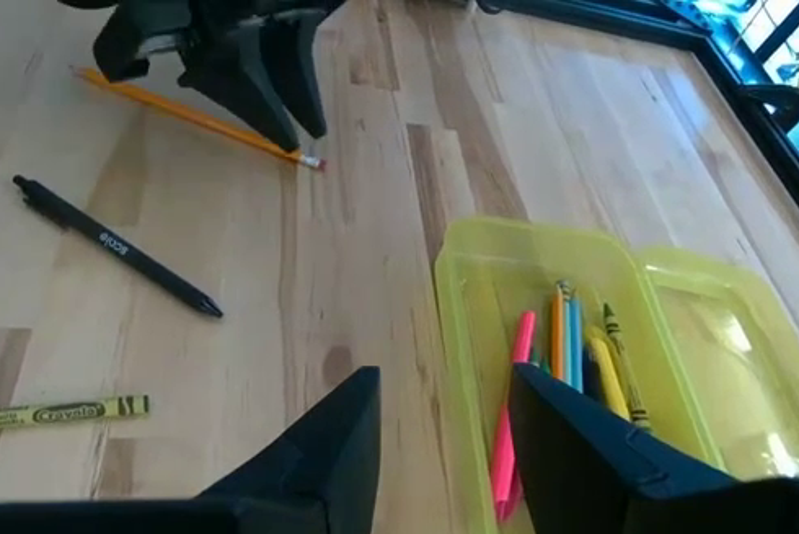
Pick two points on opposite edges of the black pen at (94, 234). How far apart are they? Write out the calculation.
Physical span ≈ 14.6 cm
Endpoints: (13, 180), (218, 317)
Apparent span = √((218 − 13)² + (317 − 180)²) = 247 px
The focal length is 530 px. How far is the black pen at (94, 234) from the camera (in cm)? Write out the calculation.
Depth = focal length × physical span / apparent span = 530 × 14.6 / 247 = 31.3 cm
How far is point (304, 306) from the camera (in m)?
0.315
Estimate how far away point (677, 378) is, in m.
0.319
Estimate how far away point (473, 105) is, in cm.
47.3
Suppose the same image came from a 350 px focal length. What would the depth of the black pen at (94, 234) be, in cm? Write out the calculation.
Depth = focal length × physical span / apparent span = 350 × 14.6 / 247 = 20.7 cm
